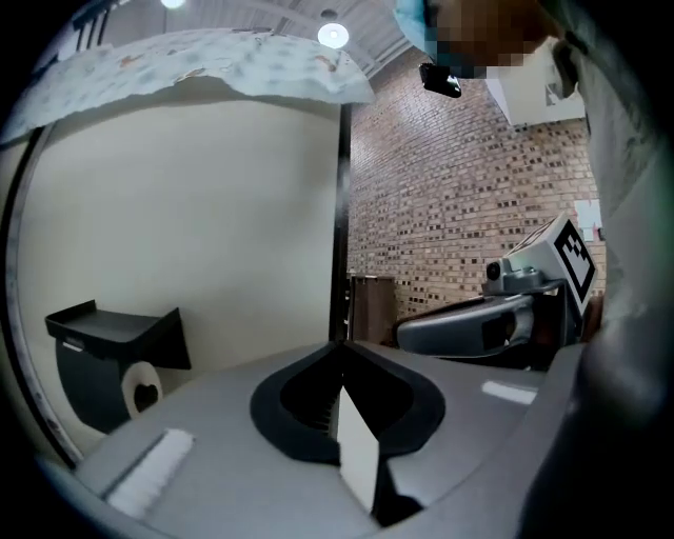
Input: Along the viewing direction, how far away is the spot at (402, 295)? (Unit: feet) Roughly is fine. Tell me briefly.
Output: Depth: 6 feet.
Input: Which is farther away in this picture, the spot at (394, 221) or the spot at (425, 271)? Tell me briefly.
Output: The spot at (394, 221) is further away.
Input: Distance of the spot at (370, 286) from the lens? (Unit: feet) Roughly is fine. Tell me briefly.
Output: About 6 feet.
